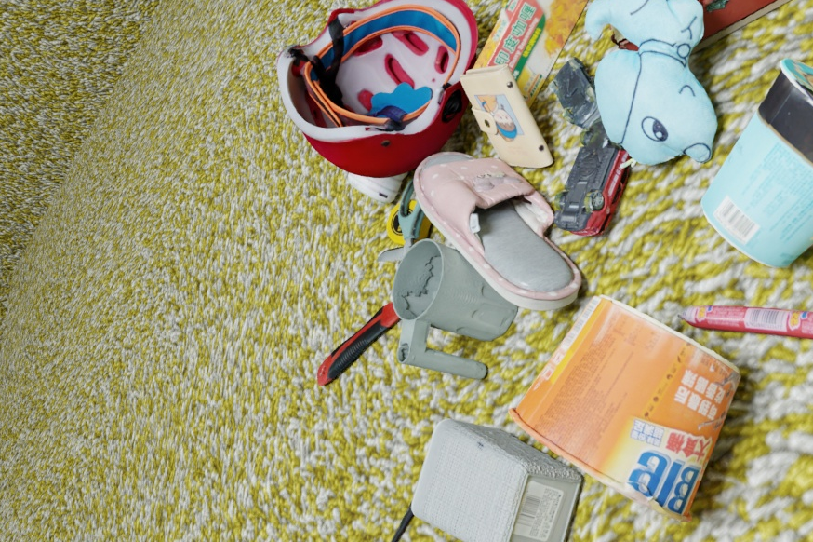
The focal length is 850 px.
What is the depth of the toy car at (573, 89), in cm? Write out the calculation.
Endpoints: (562, 67), (593, 125)
True size ~ 6.7 cm
Apparent size = sqrt((593 - 562)**2 + (125 - 67)**2) = 66 px
Depth = focal length * true size / apparent size = 850 * 6.7 / 66 = 86.3 cm
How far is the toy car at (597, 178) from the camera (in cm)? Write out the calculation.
Endpoints: (601, 123), (558, 227)
True size ~ 10.6 cm
Apparent size = sqrt((601 - 558)**2 + (227 - 123)**2) = 113 px
Depth = focal length * true size / apparent size = 850 * 10.6 / 113 = 79.7 cm
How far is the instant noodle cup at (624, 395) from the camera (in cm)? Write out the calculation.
Endpoints: (538, 374), (706, 468)
True size ~ 14.1 cm
Apparent size = sqrt((706 - 538)**2 + (468 - 374)**2) = 193 px
Depth = focal length * true size / apparent size = 850 * 14.1 / 193 = 62.1 cm
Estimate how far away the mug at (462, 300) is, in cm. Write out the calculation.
Endpoints: (454, 248), (455, 375)
True size ~ 12.7 cm
Apparent size = sqrt((455 - 454)**2 + (375 - 248)**2) = 127 px
Depth = focal length * true size / apparent size = 850 * 12.7 / 127 = 85.0 cm
